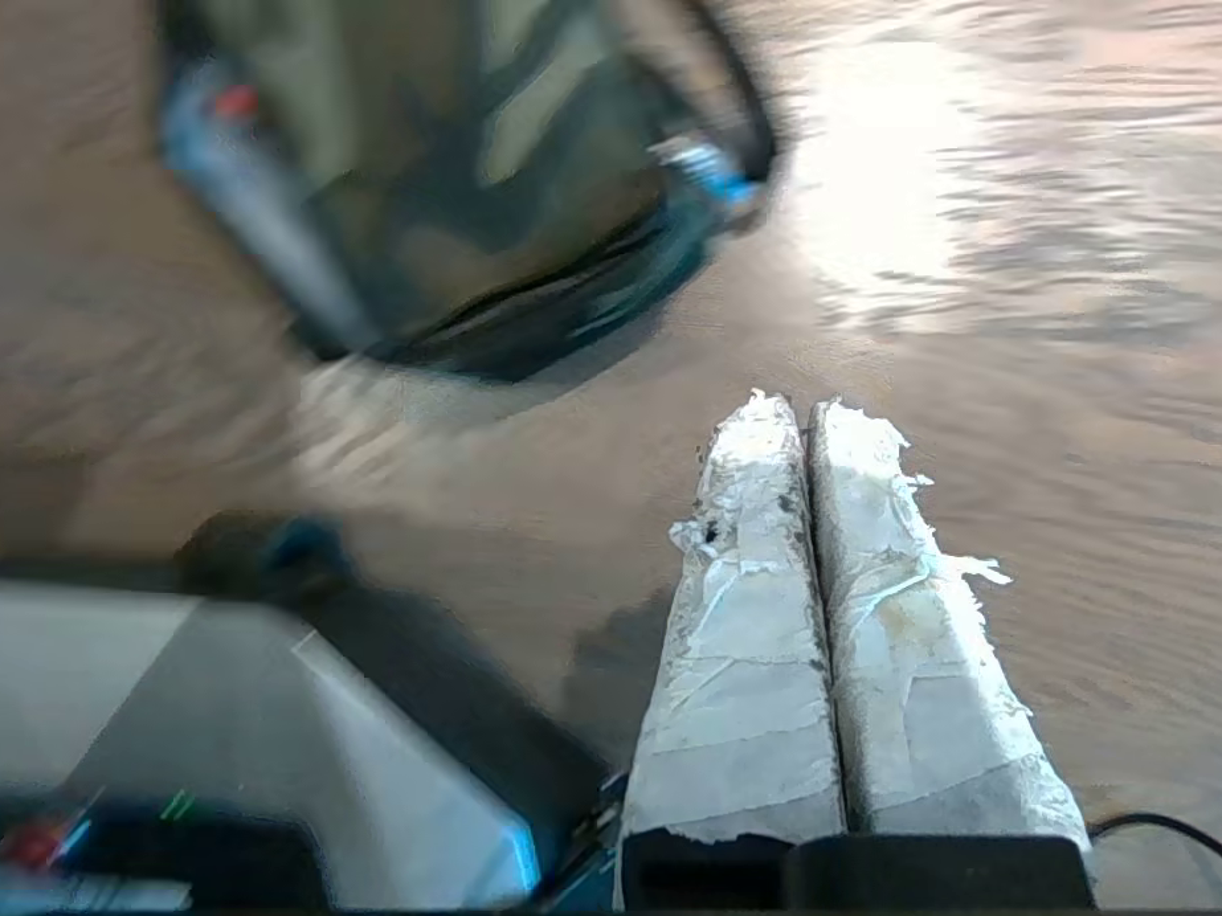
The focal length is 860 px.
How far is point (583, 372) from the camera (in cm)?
60.2
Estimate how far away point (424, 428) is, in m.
0.612
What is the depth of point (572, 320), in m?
0.482
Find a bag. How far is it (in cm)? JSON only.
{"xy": [458, 171], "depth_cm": 43.0}
